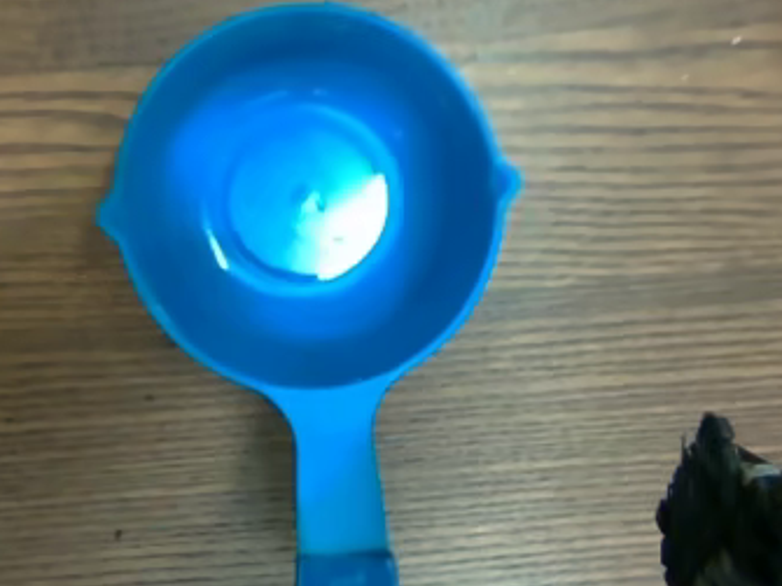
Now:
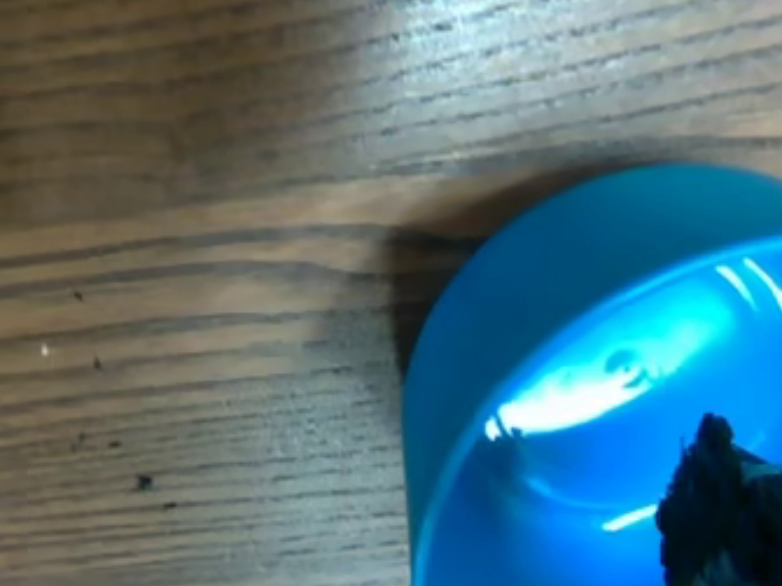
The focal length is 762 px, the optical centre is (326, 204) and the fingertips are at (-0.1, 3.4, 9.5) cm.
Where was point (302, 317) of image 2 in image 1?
[104, 149]
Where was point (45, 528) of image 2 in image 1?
out of view
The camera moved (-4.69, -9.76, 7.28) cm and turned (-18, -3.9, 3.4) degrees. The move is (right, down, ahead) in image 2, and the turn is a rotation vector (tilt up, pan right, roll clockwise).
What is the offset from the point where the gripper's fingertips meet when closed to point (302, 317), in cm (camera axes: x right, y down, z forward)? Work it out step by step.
Same point in image 1: (104, 149)
Lens distortion: small
Corrected for the turn = (104, 149) rotated by (18, 3.9, -3.4) degrees = (135, -89)
Disparity in y = -89 - 317 = -406 px
Pixels from centre = -89 - 204 = -293 px
Depth = (focal length · move down - pixels from centre · move ahead) / disparity = (762 · (-9.76) - (-293) · 7.28) / (-406) = (-7437.12 - (-2133.04)) / (-406) = -5304.08 / (-406) = 13.1 cm
Right of the camera = (x - centre x) · depth / focal length = (302 - 326) · 13.1 / 762 = -0.4 cm
Down from the camera = (y - centre y) · depth / focal length = (317 - 204) · 13.1 / 762 = 1.9 cm
Offset = (right, down, depth) - fingertips = (-0.4, 1.9, 13.1) - (-0.1, 3.4, 9.5) = (-0.3, -1.5, 3.6) cm
Would closing now pinch that exact spot? no
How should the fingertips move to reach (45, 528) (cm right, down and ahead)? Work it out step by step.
Same point in image 1: out of view, so can't triangulate
Depth ≈ 14.5 cm
Right of the camera = (x - centre x) · depth / focal length = (45 - 326) · 14.5 / 762 = -5.3 cm
Down from the camera = (y - centre y) · depth / focal length = (528 - 204) · 14.5 / 762 = 6.2 cm
Offset = (right, down, depth) - fingertips = (-5.3, 6.2, 14.5) - (-0.1, 3.4, 9.5) = (-5.2, 2.8, 5.0) cm
Would closing now pinch that exact spot? no
